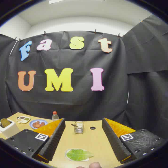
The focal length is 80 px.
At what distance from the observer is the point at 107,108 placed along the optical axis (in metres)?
0.889

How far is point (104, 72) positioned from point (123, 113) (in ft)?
2.265

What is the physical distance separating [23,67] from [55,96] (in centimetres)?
69.6

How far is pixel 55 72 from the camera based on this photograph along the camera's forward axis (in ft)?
2.822

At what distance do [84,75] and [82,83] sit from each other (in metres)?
0.110

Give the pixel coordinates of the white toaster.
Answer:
(8,128)

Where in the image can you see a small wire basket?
(78, 127)

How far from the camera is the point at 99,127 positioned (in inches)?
23.95

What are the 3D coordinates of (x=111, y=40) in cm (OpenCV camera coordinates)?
(39.2, -73.2, 86.4)

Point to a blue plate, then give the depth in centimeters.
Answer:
(31, 123), 53.4 centimeters

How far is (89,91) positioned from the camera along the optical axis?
0.883m

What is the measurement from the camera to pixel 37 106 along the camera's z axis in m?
0.812

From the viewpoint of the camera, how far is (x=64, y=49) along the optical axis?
86.2 centimetres

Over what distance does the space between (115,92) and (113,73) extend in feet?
0.928

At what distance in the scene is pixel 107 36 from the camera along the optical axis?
33.87 inches

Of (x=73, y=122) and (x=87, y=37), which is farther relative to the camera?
(x=87, y=37)

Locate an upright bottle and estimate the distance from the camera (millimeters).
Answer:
[55, 115], 532 millimeters

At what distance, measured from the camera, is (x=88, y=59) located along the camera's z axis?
88.3 centimetres

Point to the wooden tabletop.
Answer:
(87,142)

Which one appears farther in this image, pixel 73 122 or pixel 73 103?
pixel 73 103

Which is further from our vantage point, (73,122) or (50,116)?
(50,116)

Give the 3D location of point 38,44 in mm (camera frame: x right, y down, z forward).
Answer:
(-679, -687, 819)

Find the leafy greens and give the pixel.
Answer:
(78, 154)
